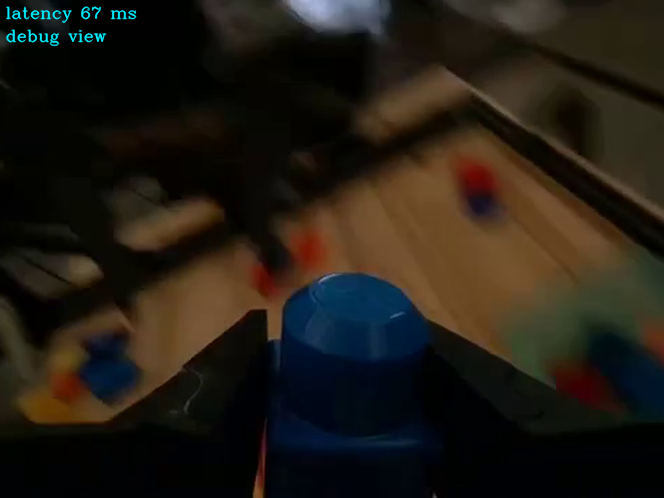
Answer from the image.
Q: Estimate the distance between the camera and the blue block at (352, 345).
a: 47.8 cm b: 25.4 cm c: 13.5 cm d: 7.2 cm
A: d
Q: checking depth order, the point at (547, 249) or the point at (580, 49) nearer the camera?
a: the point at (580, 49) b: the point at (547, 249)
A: b
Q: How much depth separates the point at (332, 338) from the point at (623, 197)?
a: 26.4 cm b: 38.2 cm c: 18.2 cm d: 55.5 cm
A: b
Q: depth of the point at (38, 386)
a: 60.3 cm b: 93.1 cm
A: a
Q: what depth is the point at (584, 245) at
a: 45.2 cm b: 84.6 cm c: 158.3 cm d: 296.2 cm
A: a
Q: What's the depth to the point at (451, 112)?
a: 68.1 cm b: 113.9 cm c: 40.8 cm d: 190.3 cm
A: a
